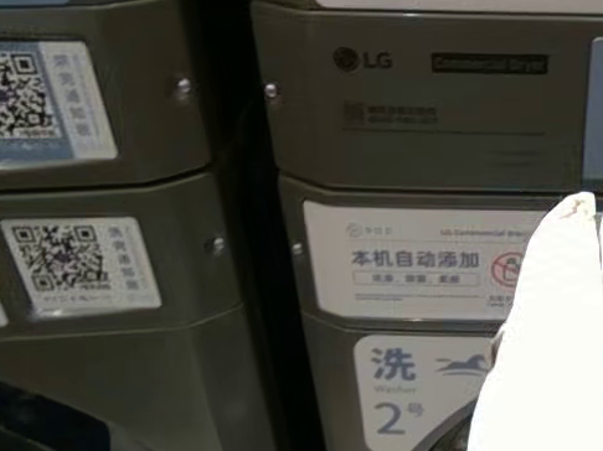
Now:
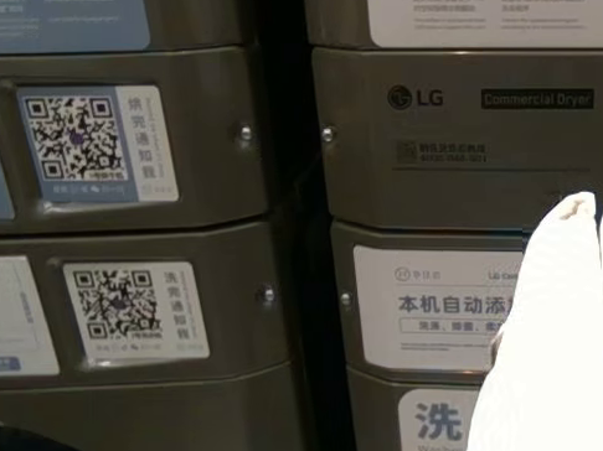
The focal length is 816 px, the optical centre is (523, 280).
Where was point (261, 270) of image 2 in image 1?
[208, 221]
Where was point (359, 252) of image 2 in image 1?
[309, 207]
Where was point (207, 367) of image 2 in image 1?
[160, 315]
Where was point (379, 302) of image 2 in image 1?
[331, 256]
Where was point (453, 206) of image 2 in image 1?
[404, 166]
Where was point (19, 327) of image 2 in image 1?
out of view
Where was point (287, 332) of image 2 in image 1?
[238, 278]
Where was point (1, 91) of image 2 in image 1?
out of view
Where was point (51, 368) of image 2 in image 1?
out of view
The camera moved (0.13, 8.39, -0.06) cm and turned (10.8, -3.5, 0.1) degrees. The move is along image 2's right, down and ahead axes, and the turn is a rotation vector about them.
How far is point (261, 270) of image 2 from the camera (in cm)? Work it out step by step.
Same point in image 1: (208, 221)
Lens distortion: small
With the camera's turn undone = (208, 221) rotated by (-10.8, 3.5, -0.1) degrees = (263, 376)
Disparity in y = 376 − 270 = 106 px
Pixels from centre = 376 − 280 = 96 px
Depth = (focal length × move down − pixels from centre × move ahead) / disparity = (816 × 8.39 − 96 × (-0.06)) / 106 = (6846.24 − (-5.76)) / 106 = 6852 / 106 = 64.6 cm
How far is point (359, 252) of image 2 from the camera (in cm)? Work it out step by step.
Same point in image 1: (309, 207)
Lens distortion: small
With the camera's turn undone = (309, 207) rotated by (-10.8, 3.5, -0.1) degrees = (361, 362)
Disparity in y = 362 − 252 = 110 px
Pixels from centre = 362 − 280 = 82 px
Depth = (focal length × move down − pixels from centre × move ahead) / disparity = (816 × 8.39 − 82 × (-0.06)) / 110 = (6846.24 − (-4.92)) / 110 = 6851.16 / 110 = 62.3 cm
